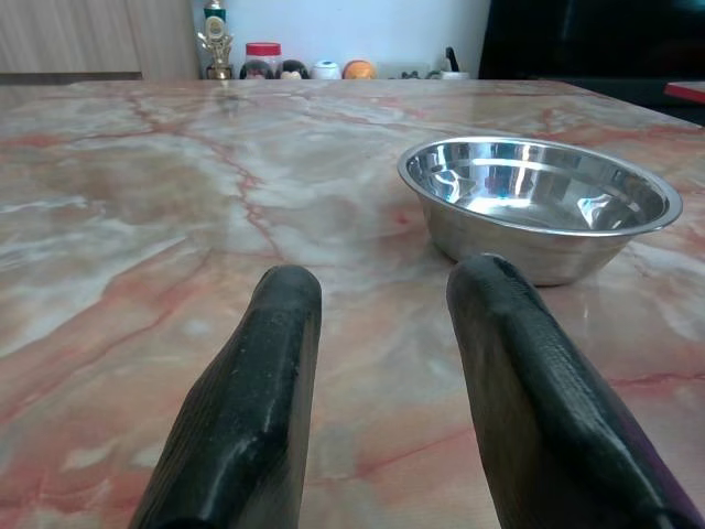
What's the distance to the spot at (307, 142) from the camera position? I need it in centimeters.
47.5

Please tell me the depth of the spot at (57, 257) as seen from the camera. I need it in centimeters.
26.6

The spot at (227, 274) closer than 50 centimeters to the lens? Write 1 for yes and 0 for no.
1

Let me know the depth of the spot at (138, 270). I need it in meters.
0.255

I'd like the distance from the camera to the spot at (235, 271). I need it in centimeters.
25.5

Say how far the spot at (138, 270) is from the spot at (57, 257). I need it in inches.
2.2

